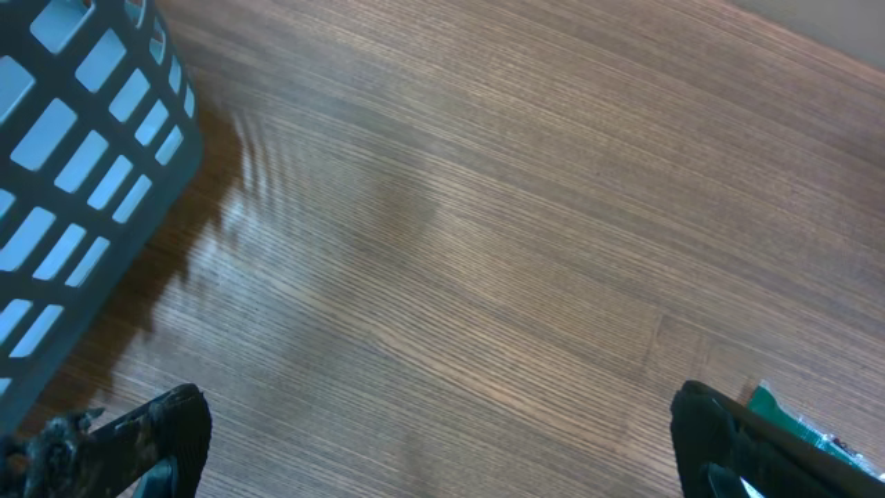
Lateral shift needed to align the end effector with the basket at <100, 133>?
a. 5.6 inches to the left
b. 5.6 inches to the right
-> a
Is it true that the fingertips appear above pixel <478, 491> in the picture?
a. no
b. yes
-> b
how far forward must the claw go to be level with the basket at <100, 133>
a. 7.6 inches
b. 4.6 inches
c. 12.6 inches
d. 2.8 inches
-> b
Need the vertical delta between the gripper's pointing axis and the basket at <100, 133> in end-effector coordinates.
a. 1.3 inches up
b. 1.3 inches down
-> a
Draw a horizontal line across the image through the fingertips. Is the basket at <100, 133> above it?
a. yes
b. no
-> a
